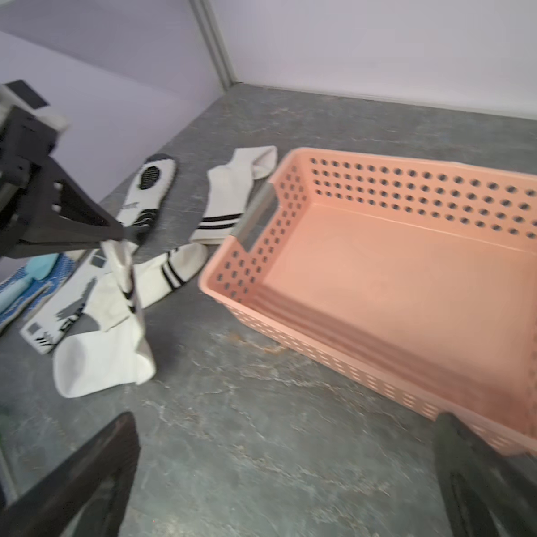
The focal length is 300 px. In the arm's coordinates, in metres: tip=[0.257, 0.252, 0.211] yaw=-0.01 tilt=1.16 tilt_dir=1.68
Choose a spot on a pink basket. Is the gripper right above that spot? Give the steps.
Pink basket: pixel (432, 169)
Spot straight below the gripper: (348, 487)
Error right in the image ~ 0.123 m
Error up in the image ~ 0.242 m
Image right, in the arm's axes = (cos(yaw), sin(yaw)) = (cos(-0.01), sin(-0.01)) = (1.000, -0.010)
Image up, in the arm's axes = (-sin(yaw), cos(yaw)) = (0.010, 1.000)
Move = error right * image right + error up * image up = 0.123 * (1.000, -0.010) + 0.242 * (0.010, 1.000) = (0.125, 0.241) m
New position = tip + move = (0.257, 0.252) + (0.125, 0.241) = (0.382, 0.493) m
Distance to move = sqrt(0.125**2 + 0.241**2) = 0.271 m
Lined up (within 0.02 m)? 0.271 >= 0.02, so no
